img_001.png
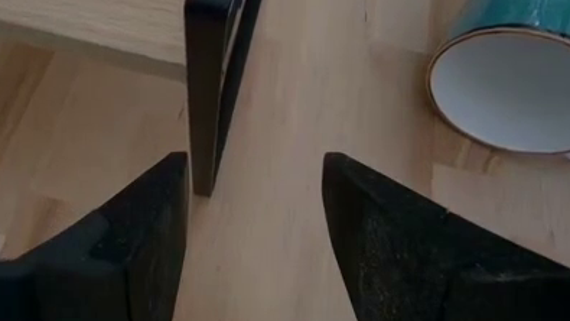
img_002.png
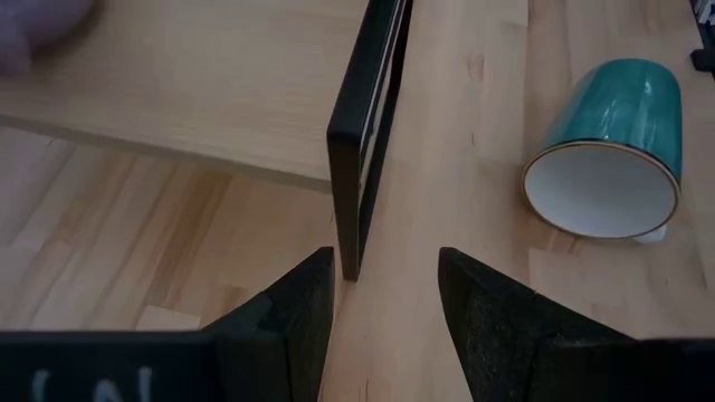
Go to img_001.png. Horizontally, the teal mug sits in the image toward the right.
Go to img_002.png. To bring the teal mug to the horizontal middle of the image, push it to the left.
